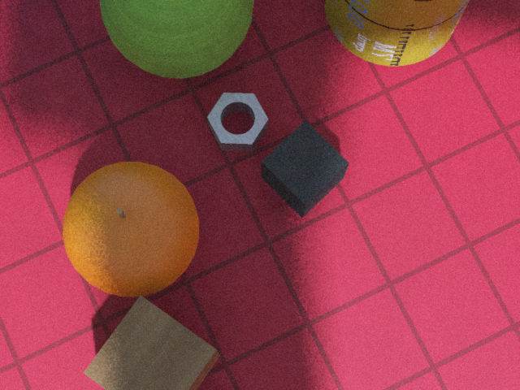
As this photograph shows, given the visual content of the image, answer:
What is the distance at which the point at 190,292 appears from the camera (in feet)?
1.459

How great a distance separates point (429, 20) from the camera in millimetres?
415

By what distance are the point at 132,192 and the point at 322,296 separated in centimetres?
10.8

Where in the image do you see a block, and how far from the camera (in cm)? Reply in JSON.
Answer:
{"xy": [151, 353], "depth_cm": 39.8}

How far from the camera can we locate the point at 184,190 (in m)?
0.418

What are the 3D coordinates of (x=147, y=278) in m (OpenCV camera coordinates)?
(-0.049, 0.036, 0.403)

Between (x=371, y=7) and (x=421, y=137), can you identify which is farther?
(x=421, y=137)

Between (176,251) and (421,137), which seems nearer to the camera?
(176,251)

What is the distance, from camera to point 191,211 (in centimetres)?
41.3

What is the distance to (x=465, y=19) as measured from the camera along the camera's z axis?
1.569 feet

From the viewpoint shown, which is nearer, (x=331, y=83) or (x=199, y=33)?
(x=199, y=33)

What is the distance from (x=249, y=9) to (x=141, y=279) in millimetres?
135

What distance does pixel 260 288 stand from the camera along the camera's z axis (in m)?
0.445

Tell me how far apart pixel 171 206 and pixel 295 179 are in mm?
61

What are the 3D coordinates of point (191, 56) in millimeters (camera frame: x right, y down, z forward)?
(-31, -63, 424)

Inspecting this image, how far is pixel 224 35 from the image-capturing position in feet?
1.391

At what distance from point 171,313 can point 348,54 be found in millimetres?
157

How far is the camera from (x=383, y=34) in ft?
1.415
